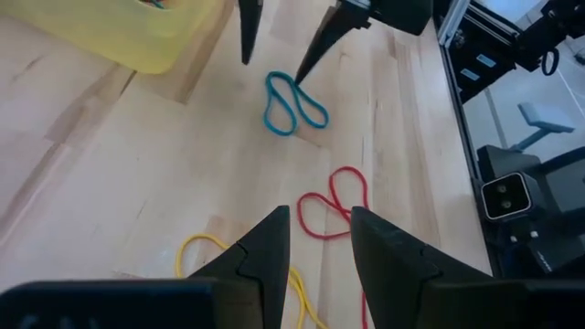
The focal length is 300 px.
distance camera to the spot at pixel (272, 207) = 223 mm
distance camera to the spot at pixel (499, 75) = 639 mm
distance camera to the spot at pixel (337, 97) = 317 mm
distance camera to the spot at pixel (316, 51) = 236 mm
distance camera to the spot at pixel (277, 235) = 80 mm
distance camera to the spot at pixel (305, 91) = 300 mm
